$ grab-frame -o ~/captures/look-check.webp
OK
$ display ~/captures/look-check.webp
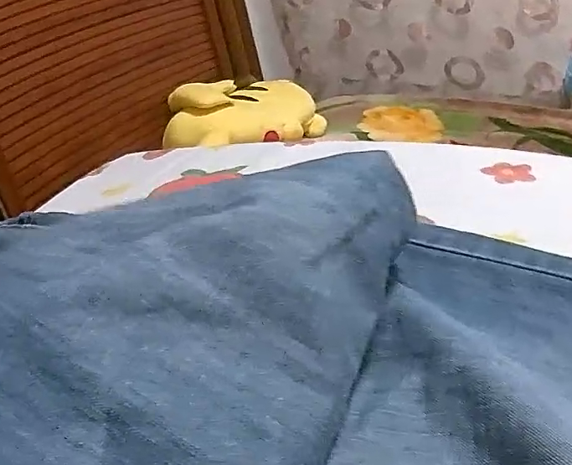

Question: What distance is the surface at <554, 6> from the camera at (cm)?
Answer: 162 centimetres.

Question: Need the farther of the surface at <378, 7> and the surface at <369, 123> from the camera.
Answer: The surface at <378, 7>.

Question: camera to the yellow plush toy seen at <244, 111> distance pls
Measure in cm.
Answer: 107 centimetres.

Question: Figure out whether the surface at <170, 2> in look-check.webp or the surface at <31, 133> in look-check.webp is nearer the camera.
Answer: The surface at <31, 133> in look-check.webp.

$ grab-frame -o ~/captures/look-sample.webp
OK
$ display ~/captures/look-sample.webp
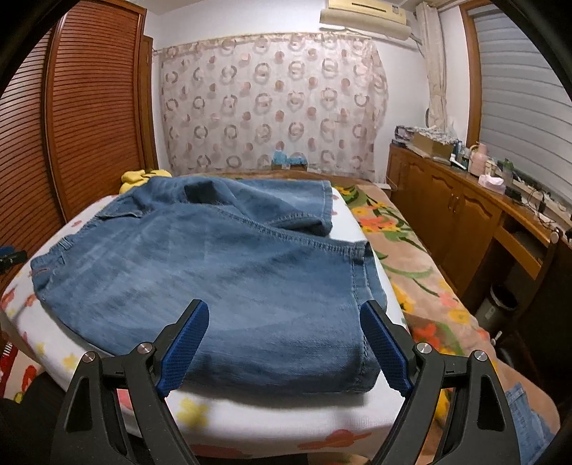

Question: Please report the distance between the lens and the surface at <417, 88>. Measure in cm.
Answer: 152 centimetres.

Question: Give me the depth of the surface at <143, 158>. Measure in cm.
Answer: 117 centimetres.

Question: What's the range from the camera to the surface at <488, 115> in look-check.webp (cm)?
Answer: 123 centimetres.

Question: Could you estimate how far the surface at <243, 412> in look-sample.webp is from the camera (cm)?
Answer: 14 centimetres.

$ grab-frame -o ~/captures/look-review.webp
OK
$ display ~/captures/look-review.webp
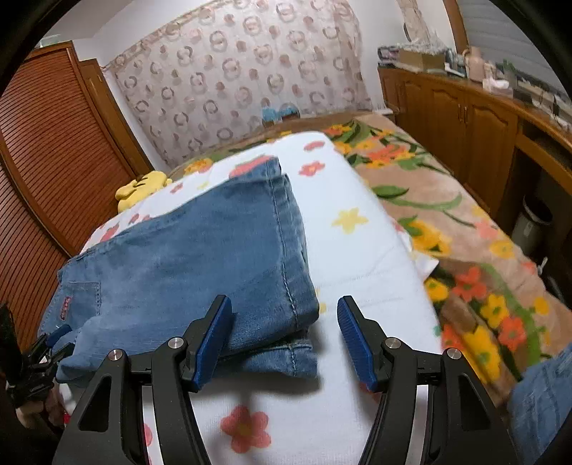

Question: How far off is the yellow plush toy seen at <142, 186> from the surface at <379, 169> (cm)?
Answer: 113 centimetres.

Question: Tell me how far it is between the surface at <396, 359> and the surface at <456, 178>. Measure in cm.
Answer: 147 centimetres.

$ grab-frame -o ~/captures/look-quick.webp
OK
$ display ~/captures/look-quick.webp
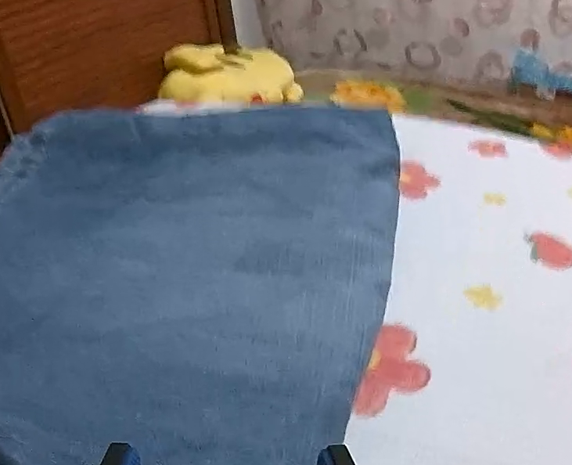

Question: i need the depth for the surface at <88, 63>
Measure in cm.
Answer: 95 centimetres.

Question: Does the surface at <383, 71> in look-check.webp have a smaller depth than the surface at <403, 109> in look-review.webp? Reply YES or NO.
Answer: NO.

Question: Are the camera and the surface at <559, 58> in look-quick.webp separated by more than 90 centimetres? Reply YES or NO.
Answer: YES.

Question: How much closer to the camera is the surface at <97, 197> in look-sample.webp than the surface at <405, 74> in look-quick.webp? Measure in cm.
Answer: 127 centimetres.

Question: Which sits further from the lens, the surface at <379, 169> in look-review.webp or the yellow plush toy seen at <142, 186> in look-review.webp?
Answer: The yellow plush toy seen at <142, 186> in look-review.webp.

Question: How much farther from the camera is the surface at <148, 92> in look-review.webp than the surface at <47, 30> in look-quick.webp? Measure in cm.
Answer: 65 centimetres.

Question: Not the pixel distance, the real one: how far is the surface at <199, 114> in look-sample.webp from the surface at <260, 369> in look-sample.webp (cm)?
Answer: 231 centimetres.

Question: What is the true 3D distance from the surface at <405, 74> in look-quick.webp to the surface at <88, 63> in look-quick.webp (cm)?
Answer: 151 centimetres.

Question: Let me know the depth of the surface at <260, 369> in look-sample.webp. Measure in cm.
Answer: 14 centimetres.

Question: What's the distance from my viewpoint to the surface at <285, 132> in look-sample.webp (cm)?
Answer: 193 centimetres.

